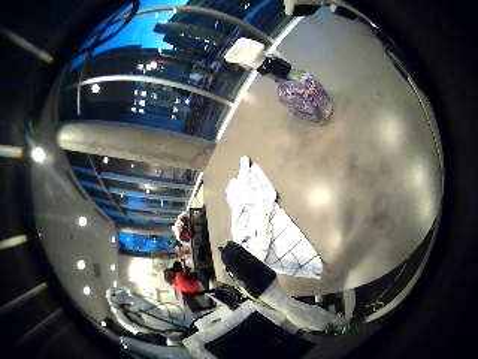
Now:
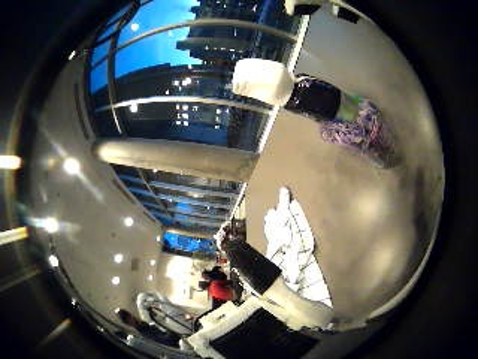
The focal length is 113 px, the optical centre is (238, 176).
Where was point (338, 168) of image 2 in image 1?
[290, 131]
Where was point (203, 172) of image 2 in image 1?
[159, 159]
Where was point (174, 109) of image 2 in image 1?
[132, 95]
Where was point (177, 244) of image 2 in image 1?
[133, 245]
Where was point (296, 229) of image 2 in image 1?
[258, 185]
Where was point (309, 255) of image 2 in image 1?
[273, 203]
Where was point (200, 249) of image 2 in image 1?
[158, 248]
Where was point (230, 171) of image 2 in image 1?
[187, 158]
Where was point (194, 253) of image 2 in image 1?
[153, 252]
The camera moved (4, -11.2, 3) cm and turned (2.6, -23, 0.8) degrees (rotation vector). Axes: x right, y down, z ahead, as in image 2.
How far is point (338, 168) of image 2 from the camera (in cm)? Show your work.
In image 1: (290, 131)
Lens distortion: too large to triangulate
Depth ≈ 20.8 cm
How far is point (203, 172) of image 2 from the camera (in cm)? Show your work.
In image 1: (159, 159)
Lens distortion: too large to triangulate
Depth ≈ 180.9 cm
